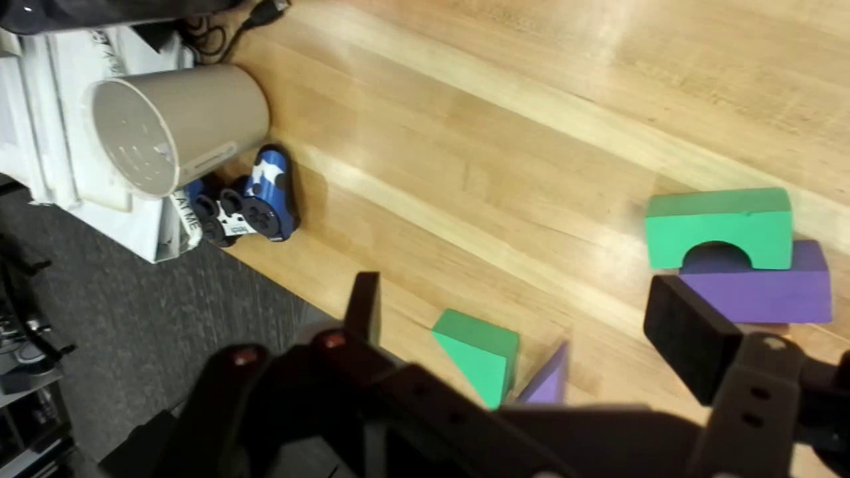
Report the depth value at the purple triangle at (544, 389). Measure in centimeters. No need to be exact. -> 41 centimeters
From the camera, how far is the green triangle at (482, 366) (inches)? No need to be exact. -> 17 inches
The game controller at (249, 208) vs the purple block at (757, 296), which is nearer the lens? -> The purple block
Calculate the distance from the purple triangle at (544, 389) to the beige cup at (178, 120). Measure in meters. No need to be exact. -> 0.36 meters
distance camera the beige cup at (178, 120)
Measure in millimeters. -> 367 millimeters
